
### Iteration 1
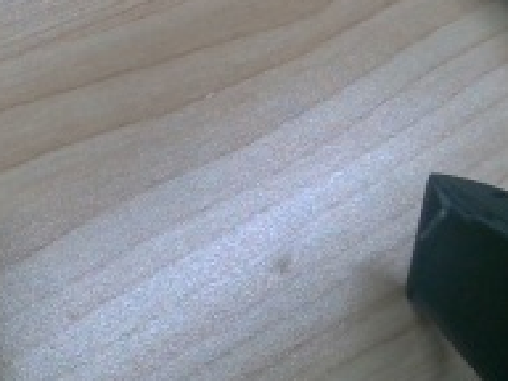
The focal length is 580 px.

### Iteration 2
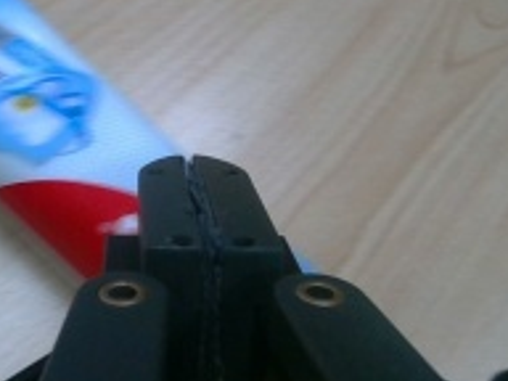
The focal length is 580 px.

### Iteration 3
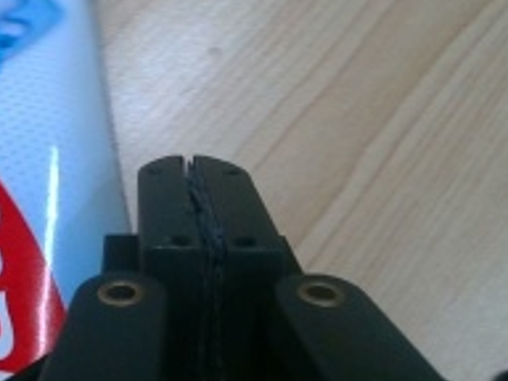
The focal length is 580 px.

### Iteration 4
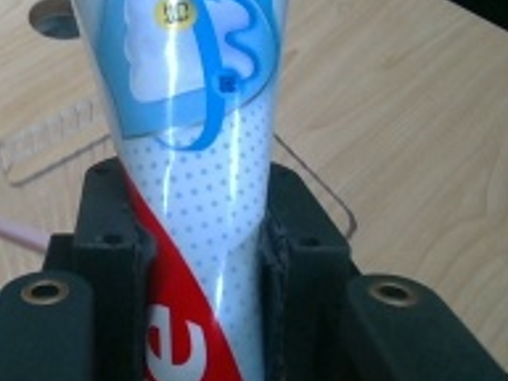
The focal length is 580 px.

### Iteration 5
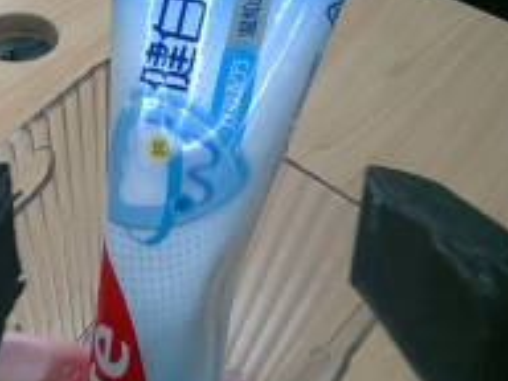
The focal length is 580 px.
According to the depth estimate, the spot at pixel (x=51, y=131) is 5.3 inches from the camera.
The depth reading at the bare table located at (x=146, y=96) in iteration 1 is 4.7 inches.
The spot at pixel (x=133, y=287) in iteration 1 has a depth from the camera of 4.0 inches.
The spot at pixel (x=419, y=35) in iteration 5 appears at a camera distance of 16.0 inches.
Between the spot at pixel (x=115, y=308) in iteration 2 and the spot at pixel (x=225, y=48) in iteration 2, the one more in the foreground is the spot at pixel (x=115, y=308) in iteration 2.
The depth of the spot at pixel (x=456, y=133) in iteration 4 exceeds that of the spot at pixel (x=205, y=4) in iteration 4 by 12.5 inches.
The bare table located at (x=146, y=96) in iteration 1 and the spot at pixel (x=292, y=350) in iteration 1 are 2.3 inches apart.
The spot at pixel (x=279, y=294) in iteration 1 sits 4.2 inches from the camera.
